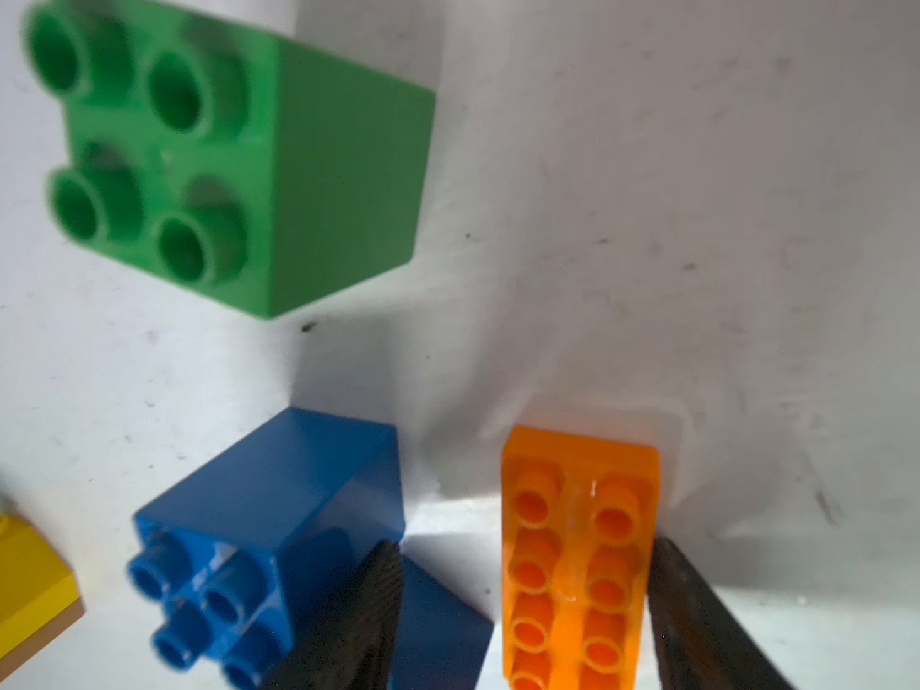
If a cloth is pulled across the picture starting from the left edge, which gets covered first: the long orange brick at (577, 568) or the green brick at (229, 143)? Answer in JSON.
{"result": "the green brick"}
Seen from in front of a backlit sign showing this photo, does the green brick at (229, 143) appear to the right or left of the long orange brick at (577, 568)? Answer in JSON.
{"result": "left"}
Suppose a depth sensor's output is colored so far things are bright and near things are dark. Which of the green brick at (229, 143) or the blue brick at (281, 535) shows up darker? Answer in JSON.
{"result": "the green brick"}
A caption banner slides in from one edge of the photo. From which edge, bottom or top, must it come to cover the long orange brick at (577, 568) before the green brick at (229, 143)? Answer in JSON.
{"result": "bottom"}
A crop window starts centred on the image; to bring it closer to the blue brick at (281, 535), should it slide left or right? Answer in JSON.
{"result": "left"}
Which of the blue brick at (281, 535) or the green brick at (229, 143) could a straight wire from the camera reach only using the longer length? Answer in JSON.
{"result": "the blue brick"}
